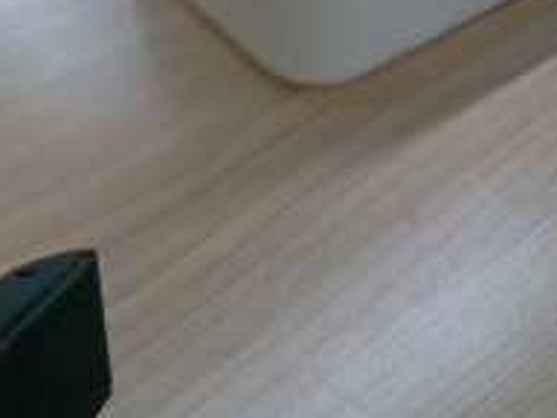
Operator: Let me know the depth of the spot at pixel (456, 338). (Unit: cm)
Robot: 13.1
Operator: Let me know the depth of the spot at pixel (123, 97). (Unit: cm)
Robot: 18.8
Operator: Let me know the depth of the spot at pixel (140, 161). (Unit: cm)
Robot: 17.1
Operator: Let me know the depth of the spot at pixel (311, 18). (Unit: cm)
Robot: 15.5
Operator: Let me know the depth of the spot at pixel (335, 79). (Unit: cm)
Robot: 17.4
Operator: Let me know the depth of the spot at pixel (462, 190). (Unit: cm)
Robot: 15.7
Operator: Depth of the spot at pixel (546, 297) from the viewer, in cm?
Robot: 13.5
